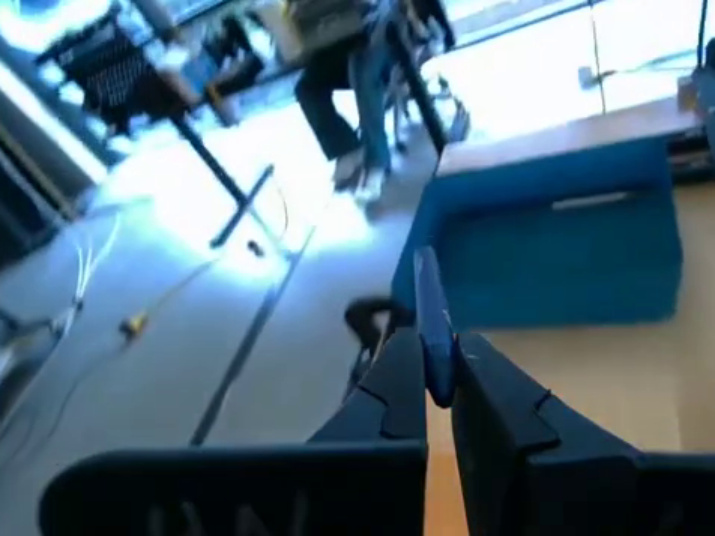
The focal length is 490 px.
quick check: the point at 670,95 or the point at 361,412 closer to cam?

point at 361,412

What depth does the camera see the point at 196,225 at (metres)? Roughly is fine. Just the number.

3.2

What distance separates the point at 488,77 from the camera (metres)? Roughly is fine. Just the number.

2.8

